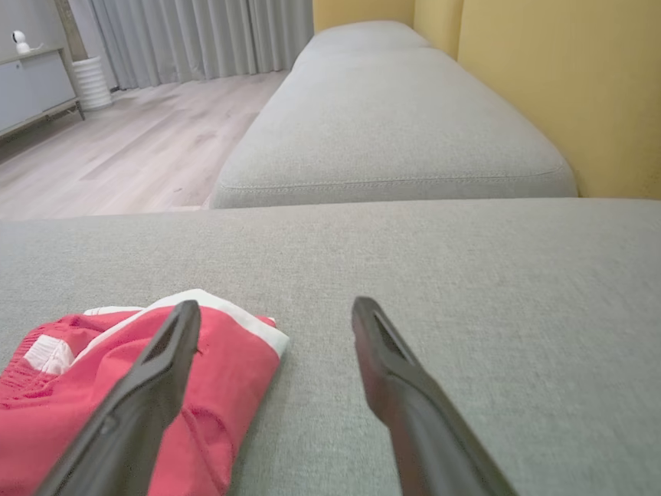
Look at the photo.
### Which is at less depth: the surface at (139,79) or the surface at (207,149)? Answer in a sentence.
The surface at (207,149) is closest.

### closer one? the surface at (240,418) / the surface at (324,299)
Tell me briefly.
Closer: the surface at (240,418)

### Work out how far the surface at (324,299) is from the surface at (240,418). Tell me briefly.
Just about 4.7 in.

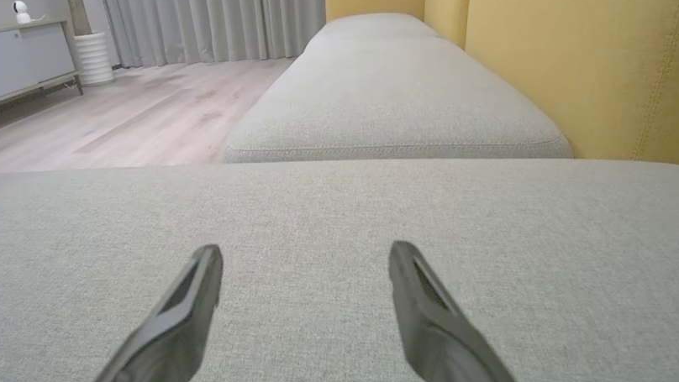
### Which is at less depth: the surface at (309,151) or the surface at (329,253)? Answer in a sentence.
The surface at (329,253) is closest.

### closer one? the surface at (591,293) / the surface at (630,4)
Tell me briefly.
Closer: the surface at (591,293)

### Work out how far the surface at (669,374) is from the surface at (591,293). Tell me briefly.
Just about 2.3 in.

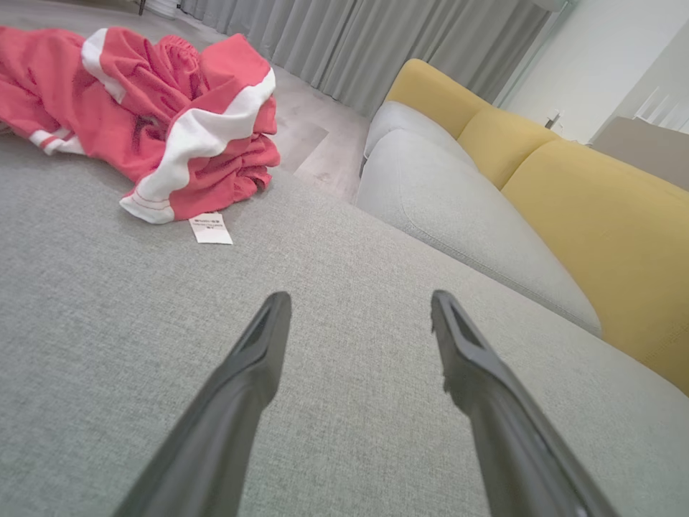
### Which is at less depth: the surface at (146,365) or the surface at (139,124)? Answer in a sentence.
The surface at (146,365) is closest.

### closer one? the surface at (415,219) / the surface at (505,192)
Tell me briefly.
Closer: the surface at (415,219)

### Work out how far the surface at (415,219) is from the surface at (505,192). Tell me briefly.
Just about 45.3 in.

